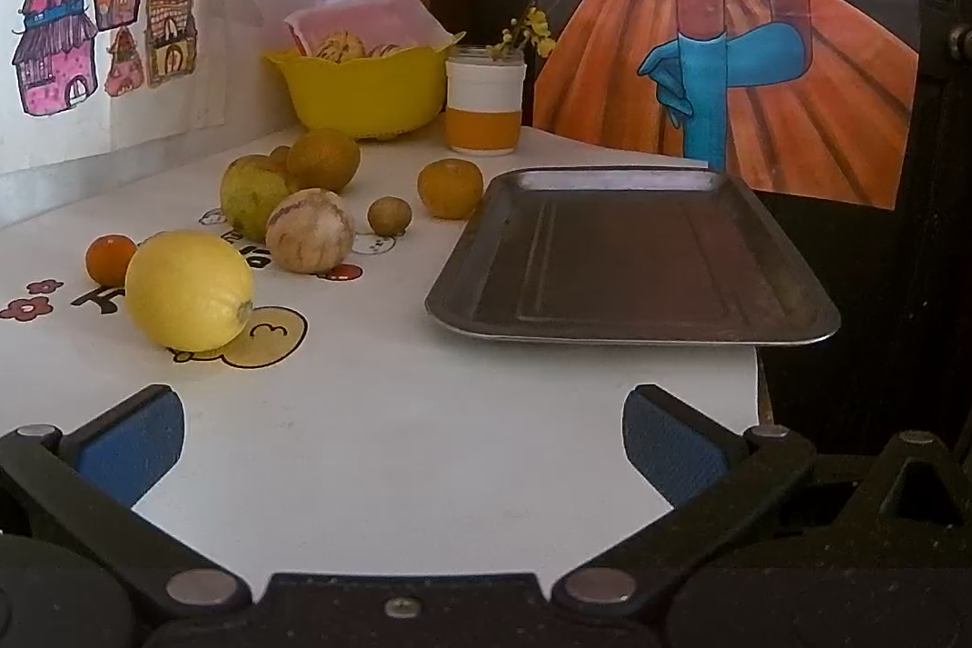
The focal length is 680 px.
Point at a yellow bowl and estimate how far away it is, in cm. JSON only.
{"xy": [392, 94], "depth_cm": 69.0}
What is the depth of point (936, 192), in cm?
80.6
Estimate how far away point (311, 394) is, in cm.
27.2
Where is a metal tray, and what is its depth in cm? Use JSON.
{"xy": [564, 254], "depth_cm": 41.7}
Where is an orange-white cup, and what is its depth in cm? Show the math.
Location: (483, 86)
Opposite edges: (447, 101), (521, 103)
Apparent size = sqrt((521 - 447)**2 + (103 - 101)**2) = 74 px
Physical size ~ 7.7 cm
Depth = focal length * physical size / apparent size = 680 * 7.7 / 74 = 70.8 cm
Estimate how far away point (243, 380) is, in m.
0.28
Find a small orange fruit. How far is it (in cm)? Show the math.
Location: (452, 185)
Opposite edges: (417, 189), (483, 189)
Apparent size = 483 - 417 = 66 px
Physical size ~ 4.8 cm
Depth = focal length * physical size / apparent size = 680 * 4.8 / 66 = 49.5 cm
